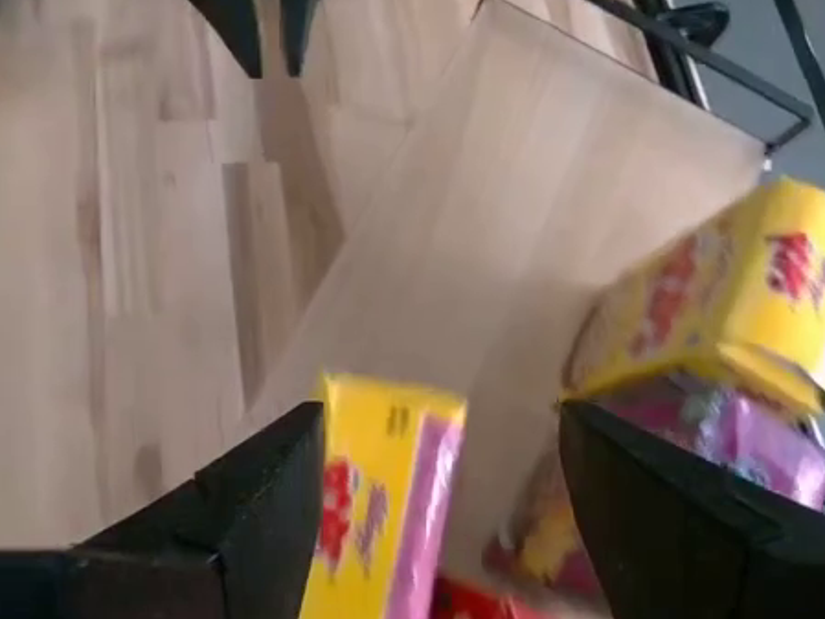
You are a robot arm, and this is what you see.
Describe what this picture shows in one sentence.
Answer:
Dark gripper fingers are in front of a yellow box with a pinkish-purple side, with more colourful packages to the right and a pale wooden surface behind them.
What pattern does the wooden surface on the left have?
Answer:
It has a pattern of joined strips in lighter and darker shades of wood.
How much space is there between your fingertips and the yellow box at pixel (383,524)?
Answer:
51 mm
